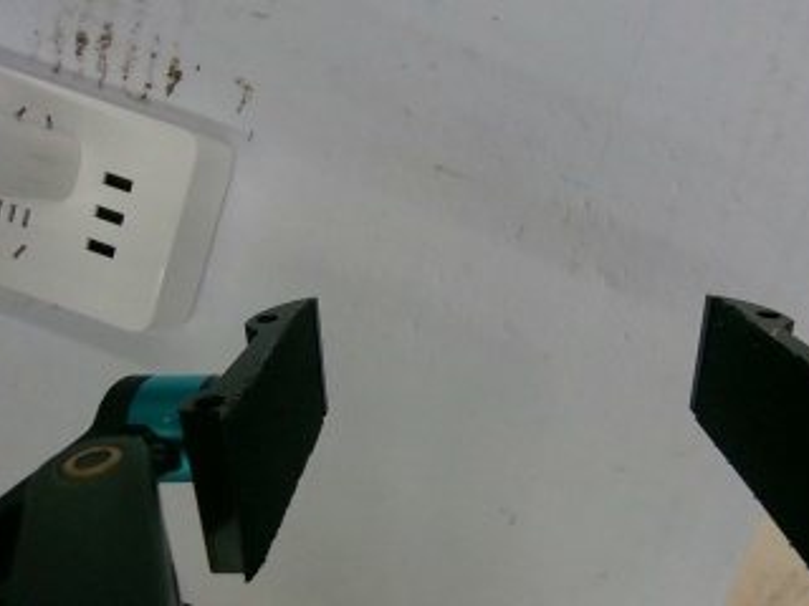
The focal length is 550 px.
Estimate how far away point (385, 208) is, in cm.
24.1
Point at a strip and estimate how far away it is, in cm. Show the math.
Position in the image: (158, 238)
Endpoints: (13, 288), (82, 96)
Span in pixels = sqrt((82 - 13)^2 + (288 - 96)^2) = 204 px
Physical span ≈ 8.5 cm
Distance = focal length * physical span / span in pixels = 550 * 8.5 / 204 = 22.9 cm
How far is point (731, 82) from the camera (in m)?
0.23
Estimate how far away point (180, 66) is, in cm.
24.3
